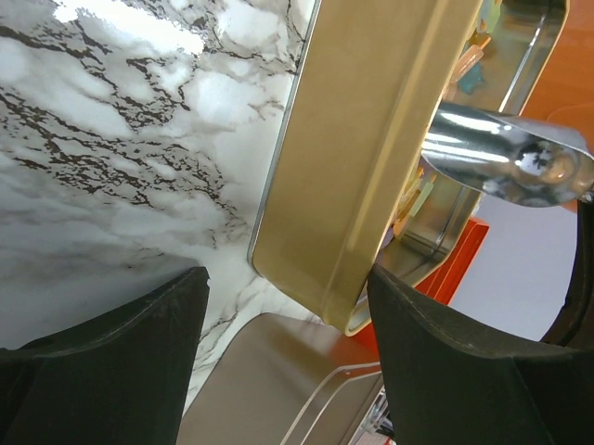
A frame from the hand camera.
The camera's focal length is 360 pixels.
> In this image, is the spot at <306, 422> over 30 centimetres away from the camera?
No.
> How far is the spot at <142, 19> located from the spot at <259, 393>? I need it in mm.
Around 164 millimetres.
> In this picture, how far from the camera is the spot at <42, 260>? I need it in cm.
Around 9.8 centimetres.
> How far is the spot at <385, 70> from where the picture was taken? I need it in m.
Around 0.121 metres.
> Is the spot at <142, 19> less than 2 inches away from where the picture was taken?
No.
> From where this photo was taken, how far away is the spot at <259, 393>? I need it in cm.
Around 18.0 centimetres.
